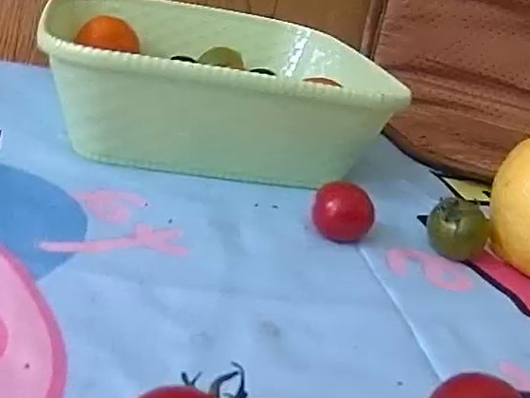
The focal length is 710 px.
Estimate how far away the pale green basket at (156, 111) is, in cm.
30.8
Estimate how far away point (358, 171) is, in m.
0.356
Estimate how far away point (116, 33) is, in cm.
39.0
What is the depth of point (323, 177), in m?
0.324
